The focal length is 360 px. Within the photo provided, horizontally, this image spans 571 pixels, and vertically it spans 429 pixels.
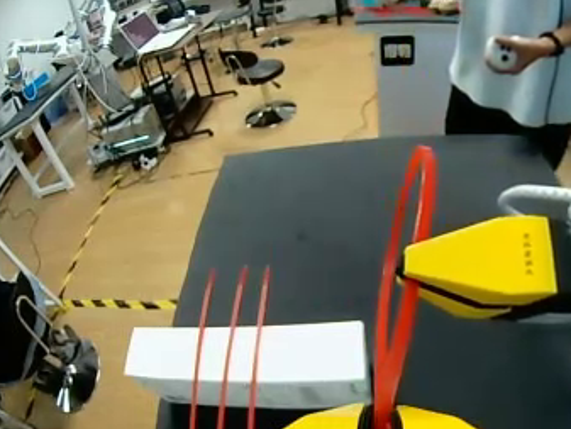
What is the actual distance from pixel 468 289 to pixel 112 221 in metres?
2.383

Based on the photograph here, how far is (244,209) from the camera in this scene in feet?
2.188

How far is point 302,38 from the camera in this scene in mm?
3755

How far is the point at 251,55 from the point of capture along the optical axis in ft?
6.646

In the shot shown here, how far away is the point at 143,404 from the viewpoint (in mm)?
1266

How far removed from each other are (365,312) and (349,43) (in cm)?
349.0

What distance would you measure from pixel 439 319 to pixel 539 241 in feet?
1.246

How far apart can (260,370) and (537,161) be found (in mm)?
648

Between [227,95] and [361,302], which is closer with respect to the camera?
[361,302]

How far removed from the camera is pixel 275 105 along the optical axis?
8.292ft

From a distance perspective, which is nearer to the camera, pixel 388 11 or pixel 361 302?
pixel 361 302

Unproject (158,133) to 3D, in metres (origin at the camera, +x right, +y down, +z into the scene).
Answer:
(-0.958, -0.597, 2.492)

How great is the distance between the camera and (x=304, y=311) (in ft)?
1.604

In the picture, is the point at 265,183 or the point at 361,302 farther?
the point at 265,183

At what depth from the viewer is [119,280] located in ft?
5.829

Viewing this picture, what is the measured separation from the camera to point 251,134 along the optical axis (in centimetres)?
242.4

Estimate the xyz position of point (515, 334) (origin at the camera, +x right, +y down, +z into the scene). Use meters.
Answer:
(0.293, 0.156, 0.376)

